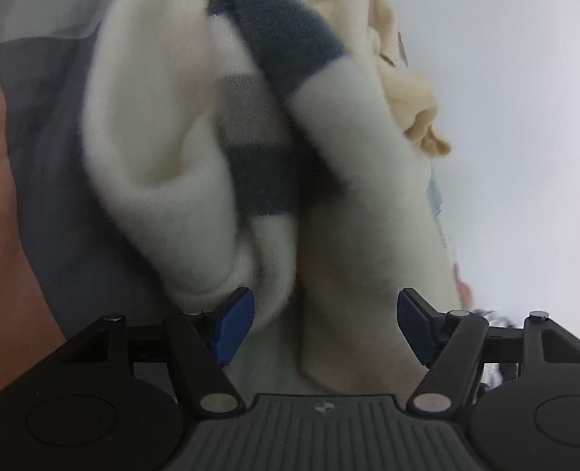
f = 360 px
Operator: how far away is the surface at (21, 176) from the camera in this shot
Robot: Estimated at 115 millimetres.
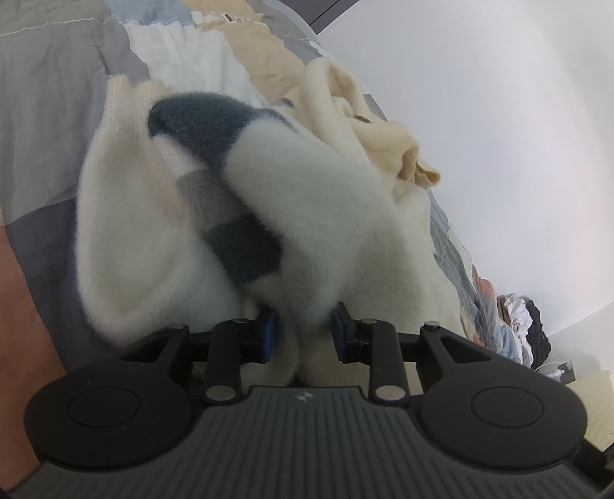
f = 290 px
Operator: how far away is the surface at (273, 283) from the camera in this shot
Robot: Estimated at 134 millimetres.
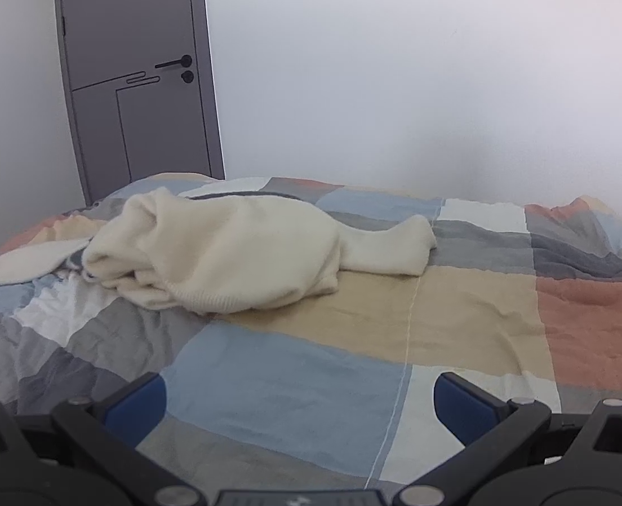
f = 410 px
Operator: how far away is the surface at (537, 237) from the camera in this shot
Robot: Estimated at 686 millimetres.
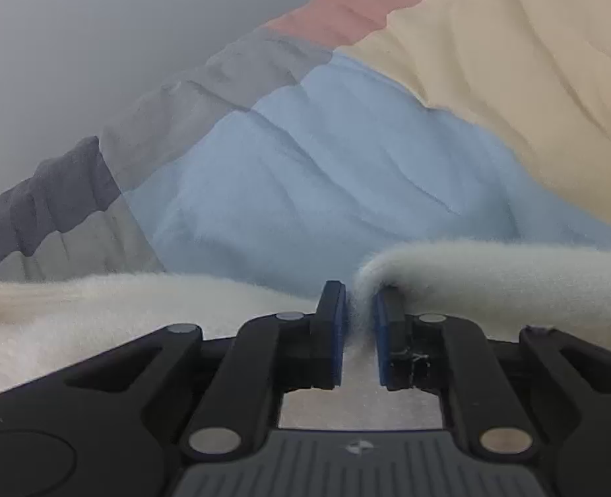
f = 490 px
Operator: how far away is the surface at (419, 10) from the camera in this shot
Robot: Estimated at 266 millimetres.
